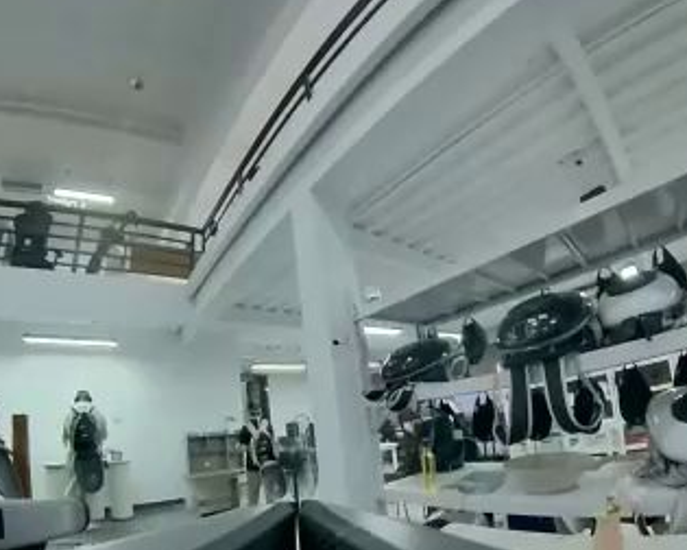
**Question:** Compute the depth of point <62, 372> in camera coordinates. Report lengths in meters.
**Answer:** about 3.31 m

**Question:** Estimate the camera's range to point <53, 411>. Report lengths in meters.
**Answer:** about 3.03 m

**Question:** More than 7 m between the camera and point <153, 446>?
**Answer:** no

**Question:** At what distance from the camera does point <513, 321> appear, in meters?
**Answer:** about 1.00 m

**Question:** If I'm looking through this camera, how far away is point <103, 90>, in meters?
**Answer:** about 3.94 m

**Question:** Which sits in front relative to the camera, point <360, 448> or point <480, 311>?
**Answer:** point <360, 448>

